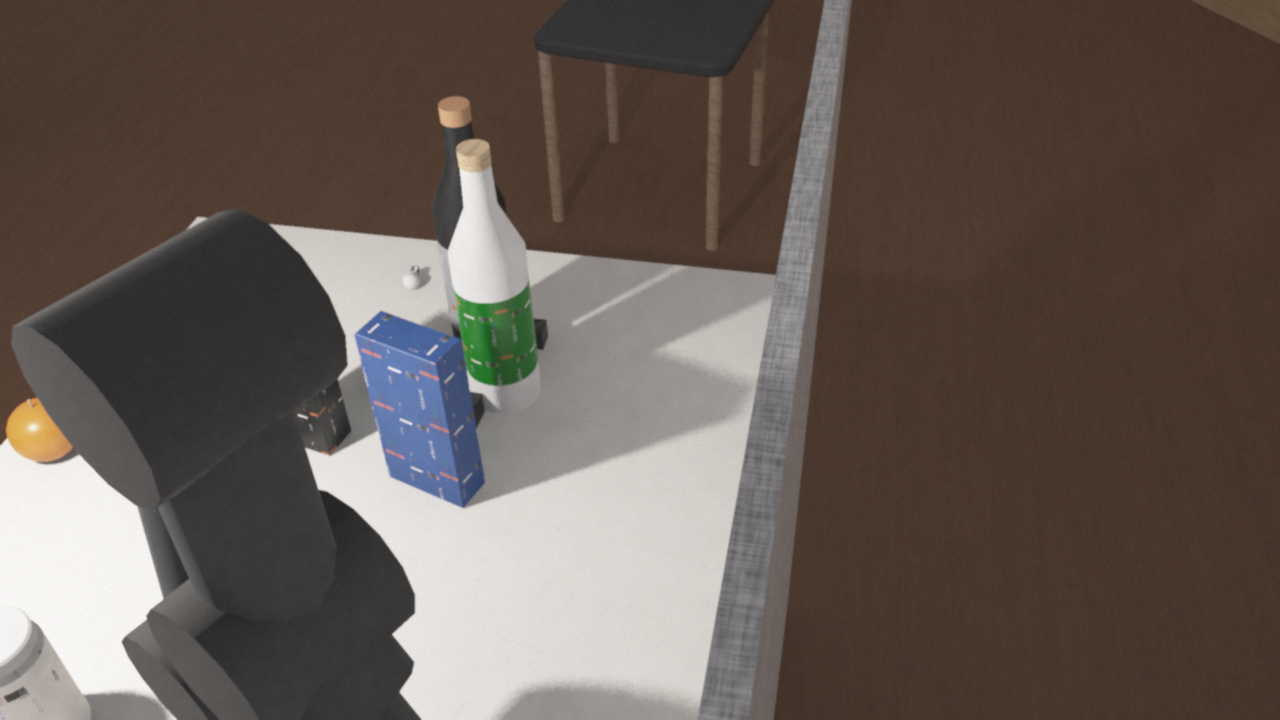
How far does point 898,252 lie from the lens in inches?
100.79

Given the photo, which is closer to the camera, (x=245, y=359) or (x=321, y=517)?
(x=245, y=359)

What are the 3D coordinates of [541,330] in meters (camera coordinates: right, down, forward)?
(-0.110, -0.033, 1.265)

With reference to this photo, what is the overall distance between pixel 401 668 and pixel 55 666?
1.304 feet

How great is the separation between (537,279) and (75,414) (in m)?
0.888

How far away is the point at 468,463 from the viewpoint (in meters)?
1.083

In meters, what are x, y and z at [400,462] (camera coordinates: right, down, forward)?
(-0.235, 0.100, 1.107)

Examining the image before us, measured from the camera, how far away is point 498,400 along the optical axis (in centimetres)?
118.9

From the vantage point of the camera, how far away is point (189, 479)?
508 millimetres

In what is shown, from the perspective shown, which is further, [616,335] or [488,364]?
[616,335]

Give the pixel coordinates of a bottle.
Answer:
(492, 291)

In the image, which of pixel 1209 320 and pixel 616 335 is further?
pixel 1209 320

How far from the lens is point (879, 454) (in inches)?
82.32

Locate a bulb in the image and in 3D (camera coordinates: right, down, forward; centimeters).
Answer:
(412, 278), at (-27.3, -9.8, 135.4)

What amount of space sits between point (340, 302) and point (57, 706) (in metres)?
0.586

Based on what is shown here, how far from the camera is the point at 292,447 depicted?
0.562 metres

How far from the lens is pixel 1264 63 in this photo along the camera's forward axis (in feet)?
10.481

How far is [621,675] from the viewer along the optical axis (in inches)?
37.74

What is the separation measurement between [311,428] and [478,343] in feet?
0.620
